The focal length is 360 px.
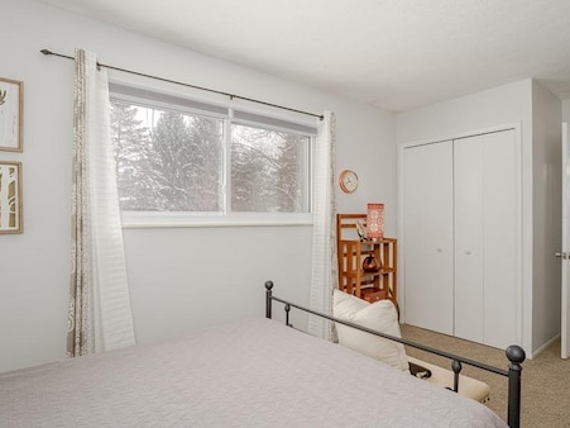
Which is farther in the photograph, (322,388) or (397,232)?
(397,232)

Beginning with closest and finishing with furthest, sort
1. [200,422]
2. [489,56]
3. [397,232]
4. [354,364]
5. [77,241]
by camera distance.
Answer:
[200,422]
[354,364]
[77,241]
[489,56]
[397,232]

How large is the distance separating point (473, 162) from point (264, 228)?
225 cm

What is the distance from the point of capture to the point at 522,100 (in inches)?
125

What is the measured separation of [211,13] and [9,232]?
1720 mm

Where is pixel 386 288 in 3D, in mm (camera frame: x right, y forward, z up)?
(1120, 3838, -811)

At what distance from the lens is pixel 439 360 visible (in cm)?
306

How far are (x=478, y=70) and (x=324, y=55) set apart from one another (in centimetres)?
136

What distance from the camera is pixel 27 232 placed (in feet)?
7.18

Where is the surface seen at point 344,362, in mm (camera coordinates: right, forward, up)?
(276, 1605, -677)

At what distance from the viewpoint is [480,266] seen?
349 centimetres

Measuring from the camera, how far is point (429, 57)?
2789mm

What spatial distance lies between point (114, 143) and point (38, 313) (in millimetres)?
1143

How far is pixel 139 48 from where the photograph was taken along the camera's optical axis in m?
2.60

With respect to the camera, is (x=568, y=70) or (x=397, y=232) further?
(x=397, y=232)

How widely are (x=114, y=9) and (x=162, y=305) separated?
191cm

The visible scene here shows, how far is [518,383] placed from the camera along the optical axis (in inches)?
47.6

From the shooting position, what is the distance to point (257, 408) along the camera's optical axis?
1.28 metres

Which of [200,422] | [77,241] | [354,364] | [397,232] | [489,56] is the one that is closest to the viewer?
[200,422]

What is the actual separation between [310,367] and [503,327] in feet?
8.76

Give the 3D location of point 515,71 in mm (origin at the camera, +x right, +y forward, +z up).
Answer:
(2006, 2986, 1235)

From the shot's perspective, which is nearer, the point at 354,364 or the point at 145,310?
the point at 354,364

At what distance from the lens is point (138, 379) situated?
1555 mm
